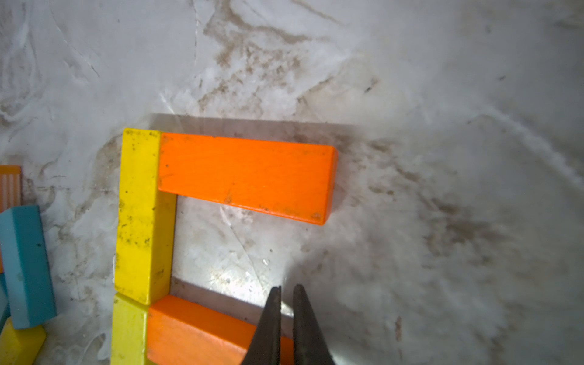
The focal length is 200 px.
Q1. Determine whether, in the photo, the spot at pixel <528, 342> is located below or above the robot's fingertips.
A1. below

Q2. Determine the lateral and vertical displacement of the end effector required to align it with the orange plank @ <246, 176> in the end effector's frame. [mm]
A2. left 19 mm, then up 50 mm

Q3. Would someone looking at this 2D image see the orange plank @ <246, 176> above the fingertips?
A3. yes

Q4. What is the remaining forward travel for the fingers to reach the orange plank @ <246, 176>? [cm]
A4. roughly 1.8 cm

